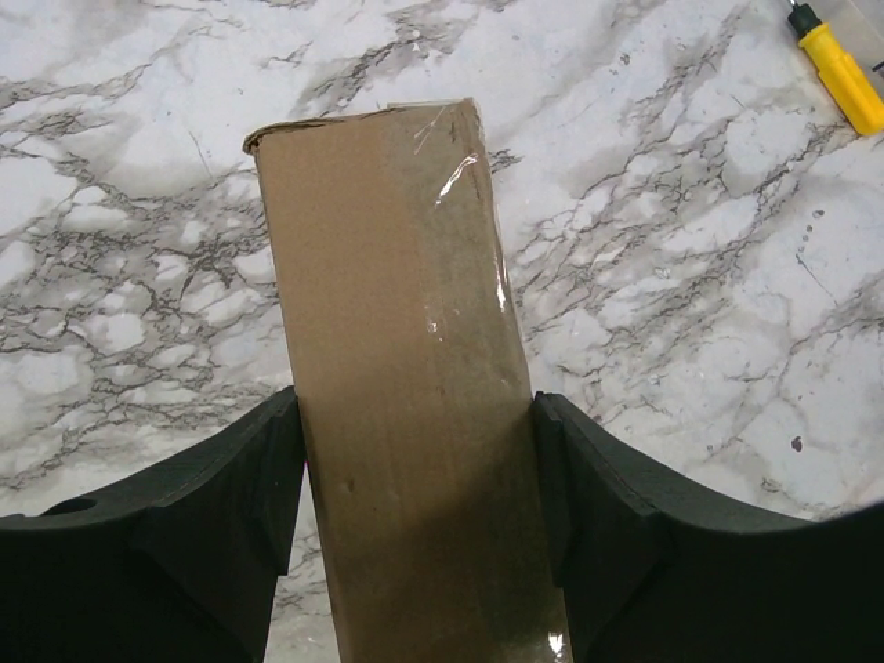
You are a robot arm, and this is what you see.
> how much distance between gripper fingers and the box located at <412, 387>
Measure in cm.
About 1.2 centimetres.
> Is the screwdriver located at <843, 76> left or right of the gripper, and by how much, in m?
Right: 0.274 metres.
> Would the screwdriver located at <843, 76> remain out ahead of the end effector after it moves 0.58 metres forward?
No.
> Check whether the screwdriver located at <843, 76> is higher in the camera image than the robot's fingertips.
Yes.
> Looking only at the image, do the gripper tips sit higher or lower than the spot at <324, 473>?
Higher.
